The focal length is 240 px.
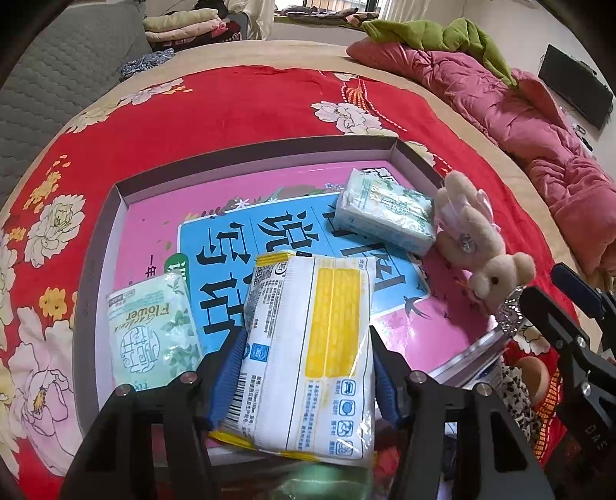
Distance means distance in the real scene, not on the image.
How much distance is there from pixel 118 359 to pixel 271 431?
0.083 m

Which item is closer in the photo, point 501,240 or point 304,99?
point 501,240

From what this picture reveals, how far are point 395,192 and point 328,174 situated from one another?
0.072 metres

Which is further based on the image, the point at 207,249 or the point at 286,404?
the point at 207,249

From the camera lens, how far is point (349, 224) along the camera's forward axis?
174 mm

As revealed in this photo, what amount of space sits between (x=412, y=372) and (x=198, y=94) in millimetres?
462

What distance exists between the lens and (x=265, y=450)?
0.234 feet

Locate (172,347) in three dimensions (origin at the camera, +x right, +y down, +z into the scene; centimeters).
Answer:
(-6.5, 4.5, 9.3)

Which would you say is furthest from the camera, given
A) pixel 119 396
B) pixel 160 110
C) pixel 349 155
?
pixel 160 110

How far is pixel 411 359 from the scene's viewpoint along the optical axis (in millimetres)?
126

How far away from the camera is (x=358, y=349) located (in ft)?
0.309

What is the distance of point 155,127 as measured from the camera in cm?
25.7

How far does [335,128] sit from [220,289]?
255 mm

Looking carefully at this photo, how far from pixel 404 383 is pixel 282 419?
0.050 meters

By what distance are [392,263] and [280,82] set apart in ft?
1.311

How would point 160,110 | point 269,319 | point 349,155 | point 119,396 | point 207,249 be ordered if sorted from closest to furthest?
point 119,396 → point 269,319 → point 207,249 → point 349,155 → point 160,110

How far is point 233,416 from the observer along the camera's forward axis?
0.078m

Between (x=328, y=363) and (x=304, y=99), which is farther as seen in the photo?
(x=304, y=99)

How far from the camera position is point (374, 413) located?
0.080m

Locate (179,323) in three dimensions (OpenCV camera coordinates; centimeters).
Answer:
(-6.4, 3.6, 10.2)

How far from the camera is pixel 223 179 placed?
0.208 meters

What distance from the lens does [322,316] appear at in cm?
10.4

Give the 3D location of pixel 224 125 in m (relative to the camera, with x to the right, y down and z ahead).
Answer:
(-0.107, -0.165, 0.267)
